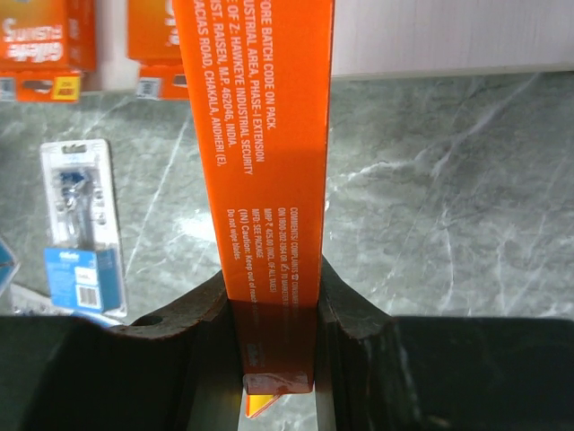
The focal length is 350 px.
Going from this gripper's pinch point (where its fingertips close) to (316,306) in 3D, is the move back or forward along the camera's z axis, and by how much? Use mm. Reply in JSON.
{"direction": "back", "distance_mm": 53}

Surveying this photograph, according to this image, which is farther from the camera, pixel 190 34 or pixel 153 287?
pixel 153 287

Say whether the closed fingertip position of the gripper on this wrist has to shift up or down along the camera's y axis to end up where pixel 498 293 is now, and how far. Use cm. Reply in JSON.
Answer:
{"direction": "down", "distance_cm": 4.1}

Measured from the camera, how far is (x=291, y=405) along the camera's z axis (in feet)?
1.113

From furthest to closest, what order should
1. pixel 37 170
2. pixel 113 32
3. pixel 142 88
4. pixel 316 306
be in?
pixel 37 170 > pixel 113 32 > pixel 142 88 > pixel 316 306

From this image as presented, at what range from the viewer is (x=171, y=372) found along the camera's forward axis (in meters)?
0.054

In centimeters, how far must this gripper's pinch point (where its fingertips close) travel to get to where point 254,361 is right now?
4.8

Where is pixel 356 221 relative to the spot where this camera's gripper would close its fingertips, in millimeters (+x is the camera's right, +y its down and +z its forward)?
(56, -12, 139)

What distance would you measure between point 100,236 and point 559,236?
1.396 ft

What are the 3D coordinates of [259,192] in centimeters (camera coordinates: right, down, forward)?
(-0.7, -0.5, 7.7)

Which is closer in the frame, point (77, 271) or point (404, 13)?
point (404, 13)

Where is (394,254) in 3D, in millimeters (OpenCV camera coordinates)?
(80, 33, 282)

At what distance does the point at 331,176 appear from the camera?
0.290 m

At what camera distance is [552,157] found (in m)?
0.235

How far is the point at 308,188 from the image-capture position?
0.077m

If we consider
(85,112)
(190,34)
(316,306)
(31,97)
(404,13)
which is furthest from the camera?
(85,112)

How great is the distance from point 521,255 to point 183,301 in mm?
250

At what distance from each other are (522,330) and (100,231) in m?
0.427

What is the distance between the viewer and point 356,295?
94 millimetres

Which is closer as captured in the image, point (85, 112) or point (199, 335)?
point (199, 335)

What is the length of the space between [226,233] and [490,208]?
0.762 feet

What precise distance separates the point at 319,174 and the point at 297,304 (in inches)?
1.60

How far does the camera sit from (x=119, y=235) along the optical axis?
0.382m

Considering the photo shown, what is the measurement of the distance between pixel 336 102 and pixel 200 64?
0.232m

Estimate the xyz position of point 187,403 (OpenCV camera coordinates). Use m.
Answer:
(-0.019, 0.034, 0.063)

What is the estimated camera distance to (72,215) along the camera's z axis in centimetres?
40.0

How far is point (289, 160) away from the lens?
7.2cm
